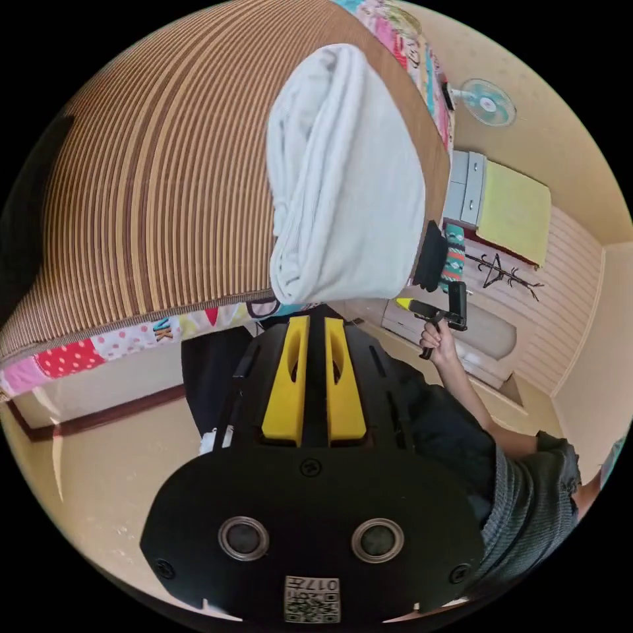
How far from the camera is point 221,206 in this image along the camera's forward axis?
0.811 feet

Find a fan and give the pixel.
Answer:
(488, 101)

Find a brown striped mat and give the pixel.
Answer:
(145,184)

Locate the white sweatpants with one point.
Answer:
(343, 177)

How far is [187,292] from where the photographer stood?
0.278 m

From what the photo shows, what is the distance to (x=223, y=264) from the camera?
307 millimetres

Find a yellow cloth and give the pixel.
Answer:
[515,211]

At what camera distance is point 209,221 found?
24.9 centimetres

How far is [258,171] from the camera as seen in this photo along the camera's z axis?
25.5 centimetres

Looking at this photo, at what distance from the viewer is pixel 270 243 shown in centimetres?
35.6
